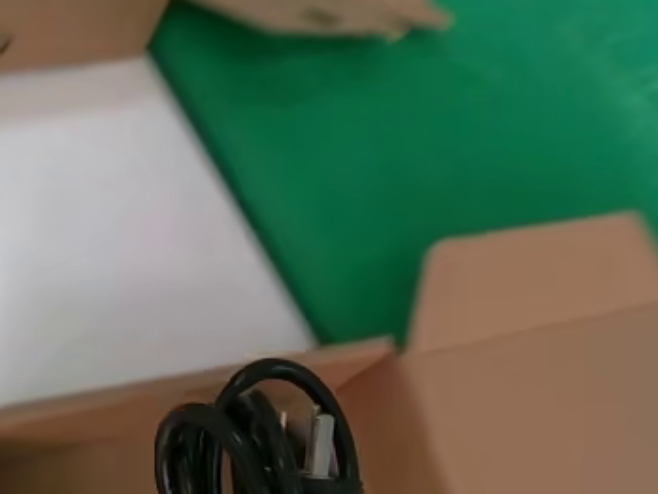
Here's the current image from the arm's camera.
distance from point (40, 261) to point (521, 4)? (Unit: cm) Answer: 43.1cm
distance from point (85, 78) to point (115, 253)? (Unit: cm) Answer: 10.1cm
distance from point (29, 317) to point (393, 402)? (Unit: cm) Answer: 15.9cm
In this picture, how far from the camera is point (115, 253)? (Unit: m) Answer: 0.337m
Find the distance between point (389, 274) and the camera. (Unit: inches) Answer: 15.7in
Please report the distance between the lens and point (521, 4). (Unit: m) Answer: 0.591m
